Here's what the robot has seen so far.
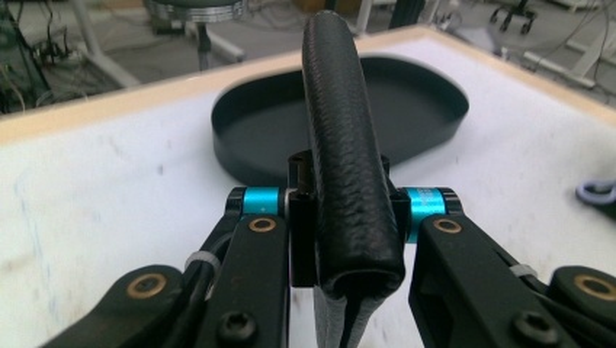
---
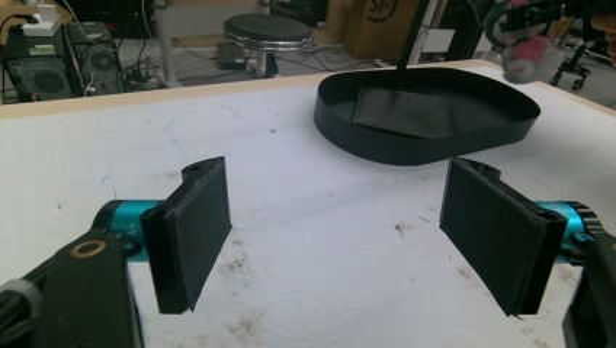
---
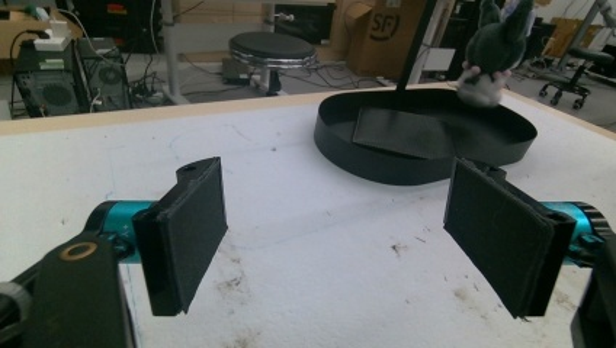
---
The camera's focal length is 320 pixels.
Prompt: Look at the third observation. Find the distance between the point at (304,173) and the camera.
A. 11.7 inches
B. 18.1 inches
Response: A

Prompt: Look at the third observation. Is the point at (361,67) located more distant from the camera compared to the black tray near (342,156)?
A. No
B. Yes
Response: B

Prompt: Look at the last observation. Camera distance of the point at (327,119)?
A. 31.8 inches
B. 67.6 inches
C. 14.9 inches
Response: C

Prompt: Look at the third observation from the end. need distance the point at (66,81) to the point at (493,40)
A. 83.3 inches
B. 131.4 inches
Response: A

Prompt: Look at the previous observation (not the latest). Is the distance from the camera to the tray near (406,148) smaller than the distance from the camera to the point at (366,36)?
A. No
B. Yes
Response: B

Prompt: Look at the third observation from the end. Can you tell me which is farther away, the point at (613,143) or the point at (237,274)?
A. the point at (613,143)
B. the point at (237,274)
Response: A

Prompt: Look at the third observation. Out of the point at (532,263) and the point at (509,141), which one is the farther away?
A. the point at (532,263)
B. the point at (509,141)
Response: B

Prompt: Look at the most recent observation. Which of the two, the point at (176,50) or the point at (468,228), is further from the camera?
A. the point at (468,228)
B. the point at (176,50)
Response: B

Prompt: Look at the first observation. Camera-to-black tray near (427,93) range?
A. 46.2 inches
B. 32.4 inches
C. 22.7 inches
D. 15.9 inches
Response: D

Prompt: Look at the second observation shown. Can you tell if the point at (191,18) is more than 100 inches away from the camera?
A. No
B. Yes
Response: A

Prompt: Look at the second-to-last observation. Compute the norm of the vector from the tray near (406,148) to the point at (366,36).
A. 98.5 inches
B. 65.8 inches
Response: A

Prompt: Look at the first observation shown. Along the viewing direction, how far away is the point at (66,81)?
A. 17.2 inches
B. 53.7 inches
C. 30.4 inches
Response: B

